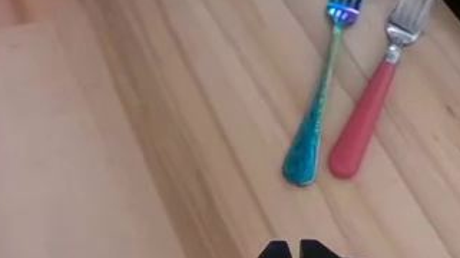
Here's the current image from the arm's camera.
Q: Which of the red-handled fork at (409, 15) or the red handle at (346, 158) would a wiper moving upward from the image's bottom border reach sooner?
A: the red handle
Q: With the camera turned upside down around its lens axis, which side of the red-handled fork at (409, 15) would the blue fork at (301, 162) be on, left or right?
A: right
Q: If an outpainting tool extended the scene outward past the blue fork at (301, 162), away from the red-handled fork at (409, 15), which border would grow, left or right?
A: left
